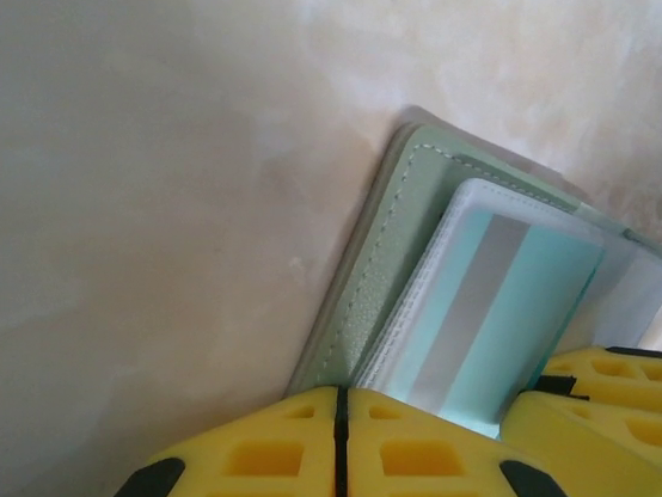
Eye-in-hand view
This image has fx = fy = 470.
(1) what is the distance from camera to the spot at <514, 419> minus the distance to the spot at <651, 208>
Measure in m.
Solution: -0.034
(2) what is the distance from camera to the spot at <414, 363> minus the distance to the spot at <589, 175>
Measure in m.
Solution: -0.022
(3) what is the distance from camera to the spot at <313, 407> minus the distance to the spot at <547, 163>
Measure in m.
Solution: -0.025
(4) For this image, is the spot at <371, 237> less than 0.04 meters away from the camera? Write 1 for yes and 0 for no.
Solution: 0
